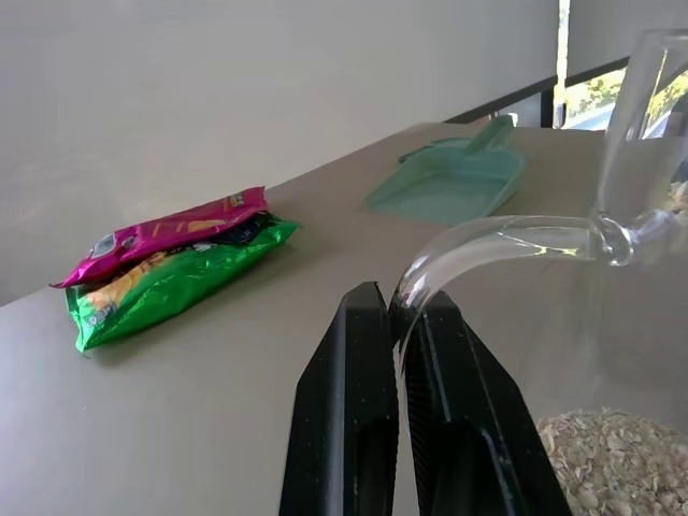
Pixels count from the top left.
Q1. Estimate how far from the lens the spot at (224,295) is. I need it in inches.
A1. 13.7 inches

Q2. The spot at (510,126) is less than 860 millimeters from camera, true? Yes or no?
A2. yes

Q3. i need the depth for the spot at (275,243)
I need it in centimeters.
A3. 38.5 centimeters

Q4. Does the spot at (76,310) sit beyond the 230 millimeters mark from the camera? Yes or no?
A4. yes

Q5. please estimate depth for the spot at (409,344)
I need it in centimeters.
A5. 7.9 centimeters

